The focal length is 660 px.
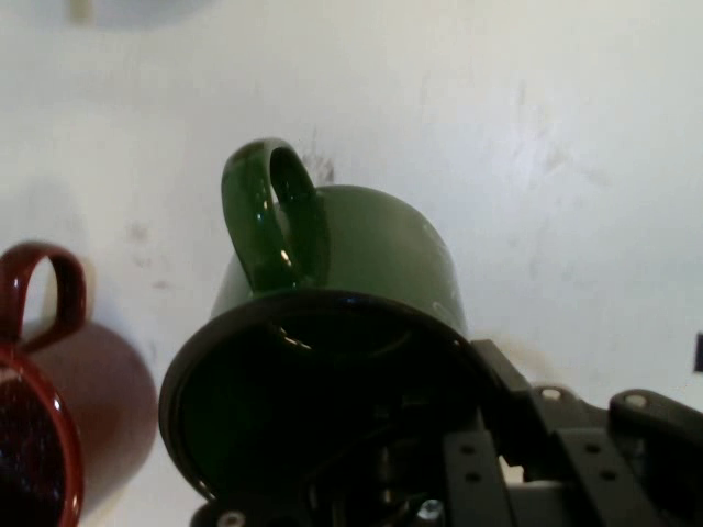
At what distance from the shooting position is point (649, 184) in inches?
11.22

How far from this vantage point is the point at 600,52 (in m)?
0.286

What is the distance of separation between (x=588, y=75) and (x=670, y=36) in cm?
3.7

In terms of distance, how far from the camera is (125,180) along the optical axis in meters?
0.303

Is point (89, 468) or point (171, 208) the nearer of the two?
point (89, 468)

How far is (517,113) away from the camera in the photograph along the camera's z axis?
0.947 feet

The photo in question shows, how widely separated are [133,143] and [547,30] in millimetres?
189

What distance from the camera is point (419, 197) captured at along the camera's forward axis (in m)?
0.293

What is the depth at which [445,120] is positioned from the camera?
0.291 metres

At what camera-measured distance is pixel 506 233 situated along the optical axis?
290 mm

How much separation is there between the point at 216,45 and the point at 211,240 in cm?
8.8

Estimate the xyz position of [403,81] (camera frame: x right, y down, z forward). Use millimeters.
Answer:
(23, -80, 292)

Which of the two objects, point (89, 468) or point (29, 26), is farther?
point (29, 26)

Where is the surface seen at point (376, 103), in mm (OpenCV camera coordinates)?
(11, -70, 293)

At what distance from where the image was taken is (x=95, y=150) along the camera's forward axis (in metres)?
0.304

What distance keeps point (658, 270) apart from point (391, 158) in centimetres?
12.4

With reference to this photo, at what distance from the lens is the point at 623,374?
0.288 m

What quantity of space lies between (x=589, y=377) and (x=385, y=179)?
12.3cm

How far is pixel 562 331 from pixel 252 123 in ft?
0.540

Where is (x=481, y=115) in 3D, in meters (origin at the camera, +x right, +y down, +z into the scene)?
(0.056, -0.064, 0.290)
